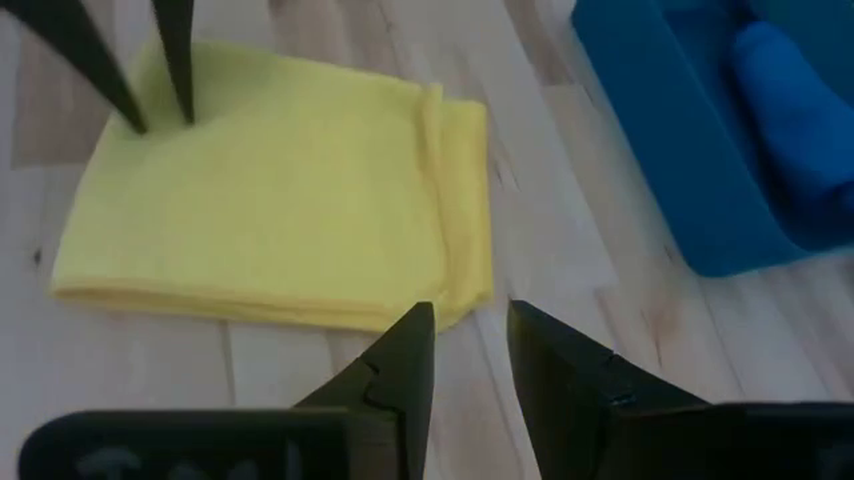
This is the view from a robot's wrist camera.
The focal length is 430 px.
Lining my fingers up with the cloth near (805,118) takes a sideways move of 9.9 in to the right.
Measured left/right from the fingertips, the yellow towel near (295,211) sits 3.0 in to the left.
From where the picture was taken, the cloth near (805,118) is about 11.7 in away.
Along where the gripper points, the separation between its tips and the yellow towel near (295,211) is 4.4 in.
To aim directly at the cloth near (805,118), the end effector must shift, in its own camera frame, up.
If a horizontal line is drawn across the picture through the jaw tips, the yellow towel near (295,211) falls above it.
